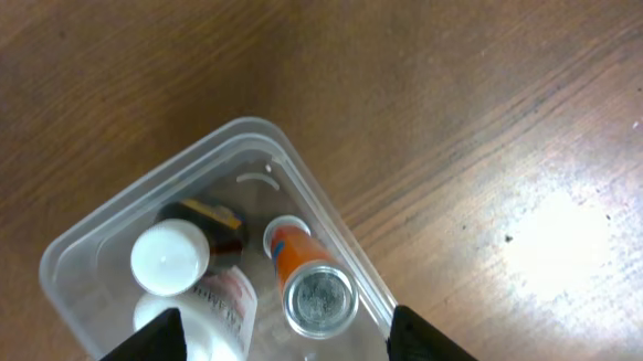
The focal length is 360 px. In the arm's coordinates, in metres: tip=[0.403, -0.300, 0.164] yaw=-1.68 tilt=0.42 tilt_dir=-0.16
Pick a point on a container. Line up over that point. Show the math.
Container: pixel (241, 169)
Spot straight below the gripper: (285, 290)
Offset right in the picture ≈ -0.032 m
Offset up in the picture ≈ 0.050 m
Picture right, in the arm's axes = (cos(yaw), sin(yaw)) = (cos(-1.68), sin(-1.68)) = (-0.109, -0.994)
Picture up, in the arm's axes = (-sin(yaw), cos(yaw)) = (0.994, -0.109)
Move = offset right × picture right + offset up × picture up = -0.032 × (-0.109, -0.994) + 0.050 × (0.994, -0.109) = (0.053, 0.026) m
New position = tip + move = (0.403, -0.300) + (0.053, 0.026) = (0.456, -0.274) m
Distance to move = √(0.053² + 0.026²) = 0.059 m
Lined up before the move (within 0.02 m)? 0.059 ≥ 0.02, so no
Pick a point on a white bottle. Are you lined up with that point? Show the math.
White bottle: pixel (217, 305)
Spot straight below the gripper: (285, 290)
Offset right in the picture ≈ -0.034 m
Offset up in the picture ≈ -0.022 m
Picture right, in the arm's axes = (cos(yaw), sin(yaw)) = (cos(-1.68), sin(-1.68)) = (-0.109, -0.994)
Picture up, in the arm's axes = (-sin(yaw), cos(yaw)) = (0.994, -0.109)
Move = offset right × picture right + offset up × picture up = -0.034 × (-0.109, -0.994) + (-0.022) × (0.994, -0.109) = (-0.018, 0.036) m
New position = tip + move = (0.403, -0.300) + (-0.018, 0.036) = (0.385, -0.264) m
Distance to move = √((-0.018)² + 0.036²) = 0.040 m
Lined up (within 0.02 m)? 0.040 ≥ 0.02, so no
